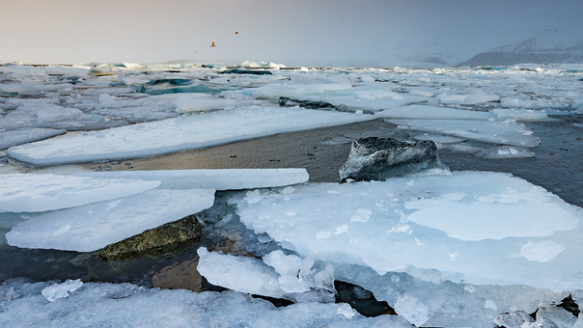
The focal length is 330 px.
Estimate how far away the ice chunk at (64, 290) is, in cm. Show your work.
Endpoints: (42, 295), (83, 283)
True span: about 18.6 cm
Span in the image = sqrt((83 - 42)^2 + (295 - 283)^2) = 43 px
Distance from the camera = focal length * true span / span in the image = 330 * 18.6 / 43 = 142.7 cm
